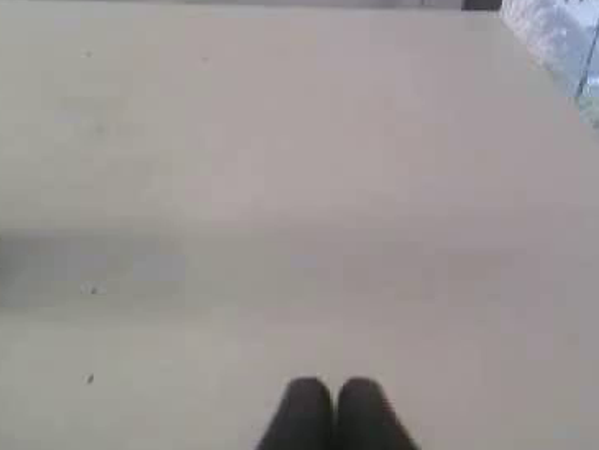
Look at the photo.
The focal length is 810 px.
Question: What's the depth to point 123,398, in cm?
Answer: 33.5 cm

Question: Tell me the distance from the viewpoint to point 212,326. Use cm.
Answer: 37.4 cm

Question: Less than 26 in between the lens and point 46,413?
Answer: yes

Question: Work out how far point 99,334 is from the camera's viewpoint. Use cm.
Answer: 36.6 cm

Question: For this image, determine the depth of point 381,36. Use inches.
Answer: 27.4 in

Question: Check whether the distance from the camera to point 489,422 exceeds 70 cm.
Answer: no

